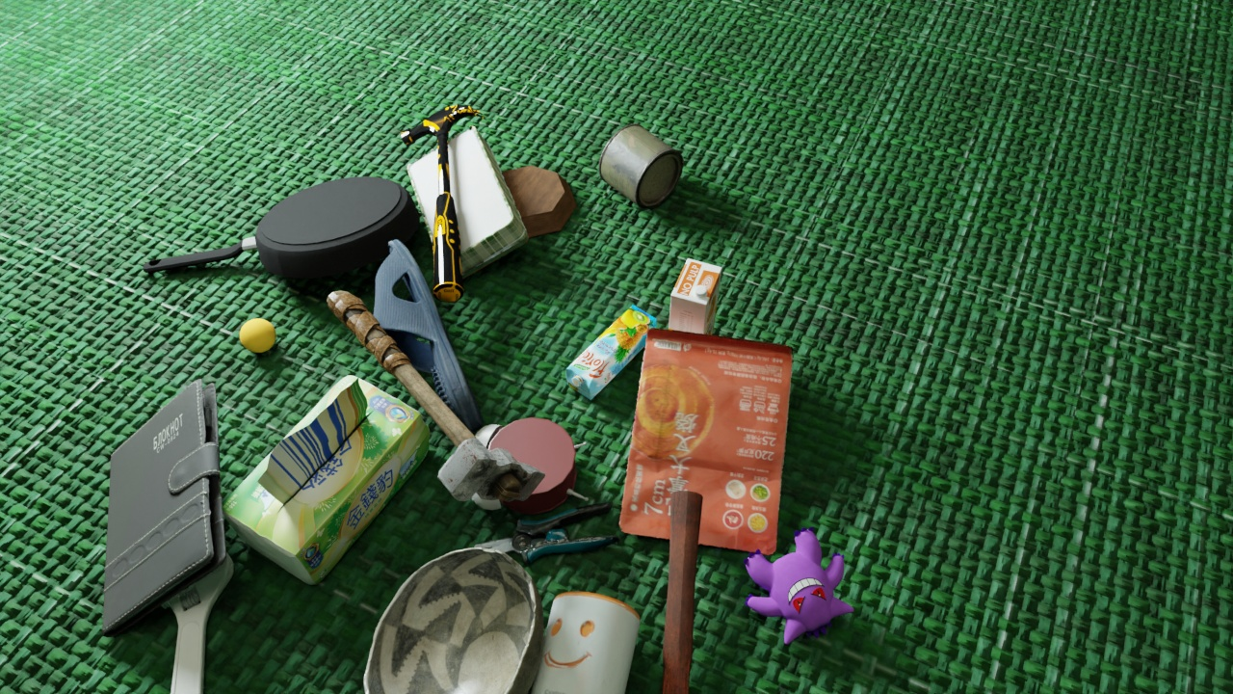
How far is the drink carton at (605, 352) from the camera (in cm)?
102.4
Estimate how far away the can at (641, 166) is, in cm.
118.2
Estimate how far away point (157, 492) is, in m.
0.859
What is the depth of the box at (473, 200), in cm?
115.3
